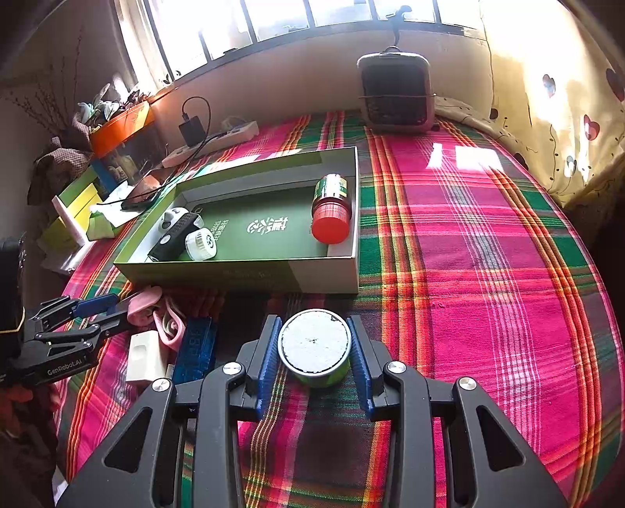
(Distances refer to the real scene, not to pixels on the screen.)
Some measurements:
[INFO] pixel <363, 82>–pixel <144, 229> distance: 0.364 meters.
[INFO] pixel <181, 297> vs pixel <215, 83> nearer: Pixel <181, 297>.
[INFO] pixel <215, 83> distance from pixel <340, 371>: 0.679 meters.
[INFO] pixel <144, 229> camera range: 0.234 meters.
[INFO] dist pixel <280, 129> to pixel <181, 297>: 0.410 meters.
